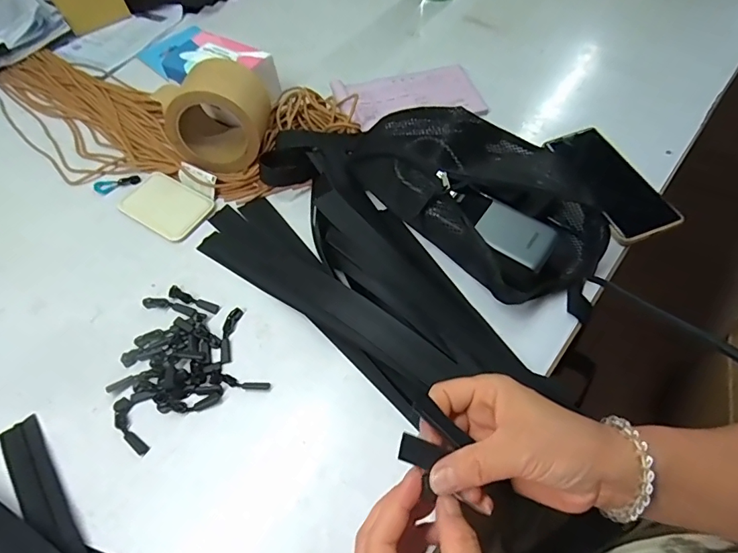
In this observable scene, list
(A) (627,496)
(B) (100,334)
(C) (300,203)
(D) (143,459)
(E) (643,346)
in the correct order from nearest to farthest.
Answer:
(A) (627,496) < (D) (143,459) < (B) (100,334) < (C) (300,203) < (E) (643,346)

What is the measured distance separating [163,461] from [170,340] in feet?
0.361

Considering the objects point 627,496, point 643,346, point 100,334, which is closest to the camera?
point 627,496

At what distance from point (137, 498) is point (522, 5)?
122.3 cm

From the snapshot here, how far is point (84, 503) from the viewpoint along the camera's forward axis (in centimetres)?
36.9

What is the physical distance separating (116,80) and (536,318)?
66.3 centimetres

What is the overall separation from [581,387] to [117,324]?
0.503m

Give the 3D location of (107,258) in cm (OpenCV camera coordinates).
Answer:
(-29.1, -2.0, 50.3)

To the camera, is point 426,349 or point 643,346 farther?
point 643,346

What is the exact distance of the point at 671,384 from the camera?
1005 mm

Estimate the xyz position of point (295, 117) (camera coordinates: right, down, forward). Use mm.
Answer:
(-93, -201, 573)

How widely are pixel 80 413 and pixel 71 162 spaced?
34.7 cm

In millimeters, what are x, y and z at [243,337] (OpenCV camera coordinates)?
(-123, 60, 444)

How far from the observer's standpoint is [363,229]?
46.1 centimetres

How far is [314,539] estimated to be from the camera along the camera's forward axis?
35.0 centimetres

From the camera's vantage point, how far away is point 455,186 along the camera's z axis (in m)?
0.465

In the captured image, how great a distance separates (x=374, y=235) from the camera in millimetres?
459

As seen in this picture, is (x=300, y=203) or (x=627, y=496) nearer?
(x=627, y=496)

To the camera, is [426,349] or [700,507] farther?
[426,349]

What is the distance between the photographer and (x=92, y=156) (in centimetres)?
58.9

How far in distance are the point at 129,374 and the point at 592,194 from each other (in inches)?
19.82

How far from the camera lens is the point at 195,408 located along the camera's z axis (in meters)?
0.406

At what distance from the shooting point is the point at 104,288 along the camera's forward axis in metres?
0.481
